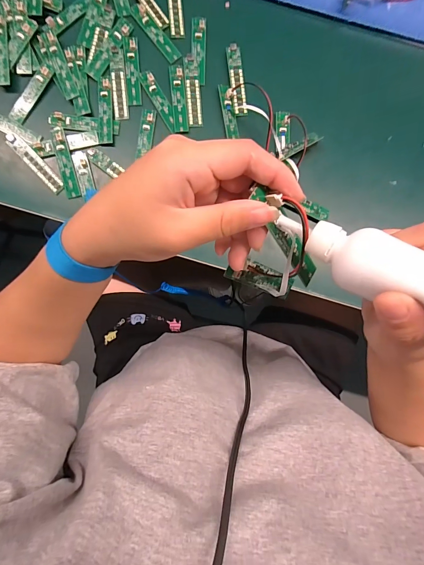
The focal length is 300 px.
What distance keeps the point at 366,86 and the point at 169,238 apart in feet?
1.306

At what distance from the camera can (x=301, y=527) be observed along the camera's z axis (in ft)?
0.635

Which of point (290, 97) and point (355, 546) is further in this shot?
point (290, 97)

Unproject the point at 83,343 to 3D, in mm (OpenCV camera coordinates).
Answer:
(-230, 109, 545)

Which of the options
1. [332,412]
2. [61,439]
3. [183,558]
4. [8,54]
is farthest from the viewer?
[8,54]

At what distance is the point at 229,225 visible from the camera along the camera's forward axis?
163 millimetres

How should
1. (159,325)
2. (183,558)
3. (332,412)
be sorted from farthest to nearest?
(159,325)
(332,412)
(183,558)

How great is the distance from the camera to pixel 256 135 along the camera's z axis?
0.383 metres

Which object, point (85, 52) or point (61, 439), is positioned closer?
point (61, 439)

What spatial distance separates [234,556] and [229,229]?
0.192 metres

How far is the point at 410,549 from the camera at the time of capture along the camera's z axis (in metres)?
0.194

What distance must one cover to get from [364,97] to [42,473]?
52.2 centimetres

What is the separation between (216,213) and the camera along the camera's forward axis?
0.159 m

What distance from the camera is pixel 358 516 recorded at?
21.1cm

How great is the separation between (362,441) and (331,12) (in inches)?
19.38

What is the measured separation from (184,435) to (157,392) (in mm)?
45

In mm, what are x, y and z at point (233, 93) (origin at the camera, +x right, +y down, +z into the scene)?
(26, -234, 377)

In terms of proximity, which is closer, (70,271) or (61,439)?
(70,271)

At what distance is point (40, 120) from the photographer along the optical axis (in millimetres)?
375

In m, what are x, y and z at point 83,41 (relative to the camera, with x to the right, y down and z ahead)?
(-0.158, -0.296, 0.374)

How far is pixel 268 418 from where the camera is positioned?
10.67 inches

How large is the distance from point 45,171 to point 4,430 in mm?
297

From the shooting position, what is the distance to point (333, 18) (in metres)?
0.387
